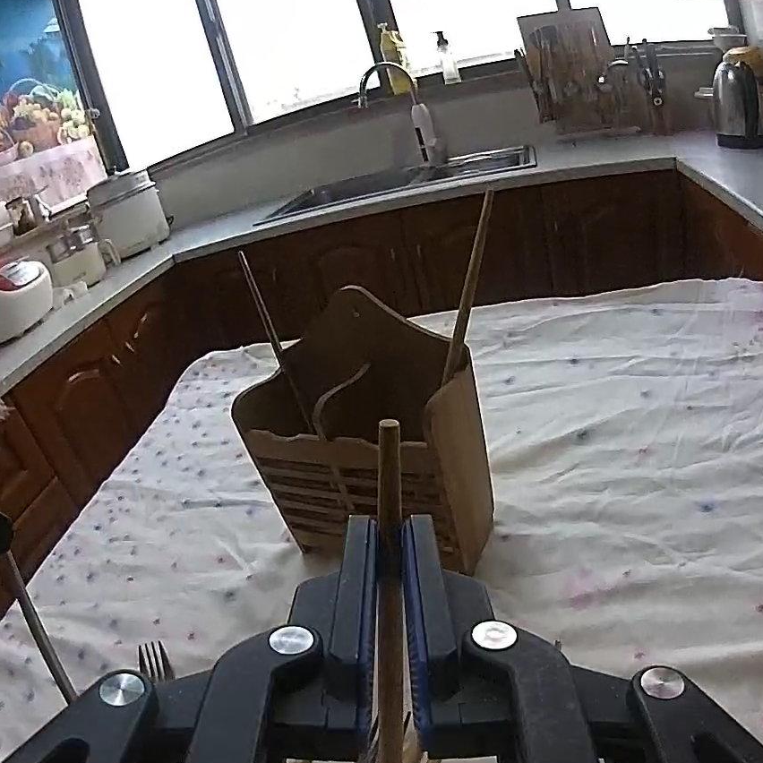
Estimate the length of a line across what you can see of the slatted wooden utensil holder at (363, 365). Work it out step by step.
Actual size ≈ 16.8 cm
Edge pixels: (232, 406), (485, 440)
Size in pixels = √((485 - 232)² + (440 - 406)²) = 255 px
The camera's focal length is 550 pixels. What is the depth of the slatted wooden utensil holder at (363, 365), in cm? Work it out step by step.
Depth = focal length · actual size / size in pixels = 550 · 16.8 / 255 = 36.2 cm
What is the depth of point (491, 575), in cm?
34.8
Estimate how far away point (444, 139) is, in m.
1.732
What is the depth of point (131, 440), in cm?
134.0
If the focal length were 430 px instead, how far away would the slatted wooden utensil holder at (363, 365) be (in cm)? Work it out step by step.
Depth = focal length · actual size / size in pixels = 430 · 16.8 / 255 = 28.3 cm
